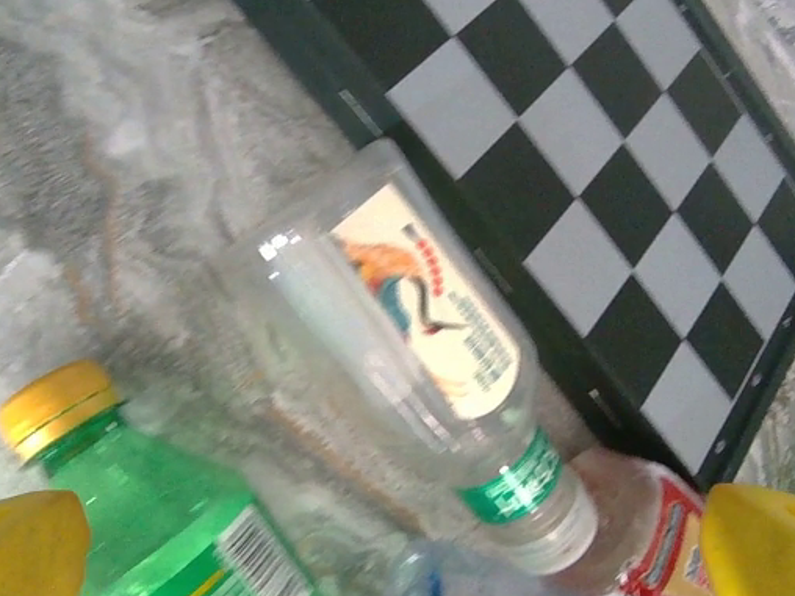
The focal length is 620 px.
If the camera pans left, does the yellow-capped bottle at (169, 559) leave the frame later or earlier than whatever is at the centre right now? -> later
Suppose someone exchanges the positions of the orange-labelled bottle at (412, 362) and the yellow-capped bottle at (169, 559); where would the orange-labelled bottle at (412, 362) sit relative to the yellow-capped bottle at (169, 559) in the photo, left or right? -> left
